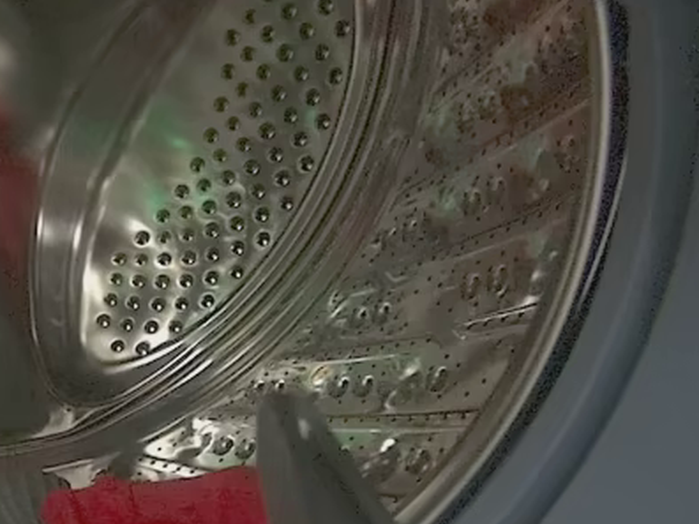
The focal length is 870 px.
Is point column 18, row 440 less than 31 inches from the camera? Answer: Yes
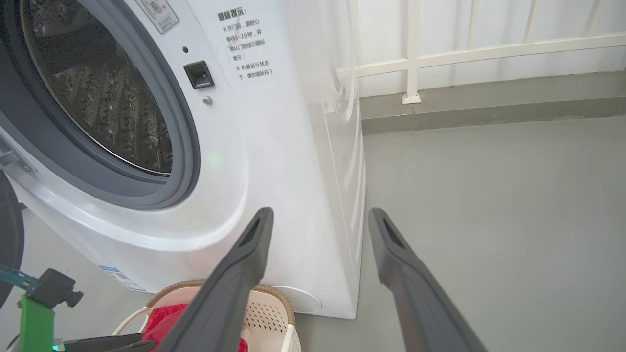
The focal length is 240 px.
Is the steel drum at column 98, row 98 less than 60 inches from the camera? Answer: Yes
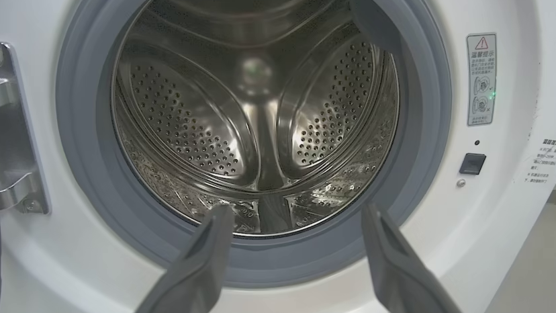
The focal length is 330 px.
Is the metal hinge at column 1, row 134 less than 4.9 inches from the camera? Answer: No
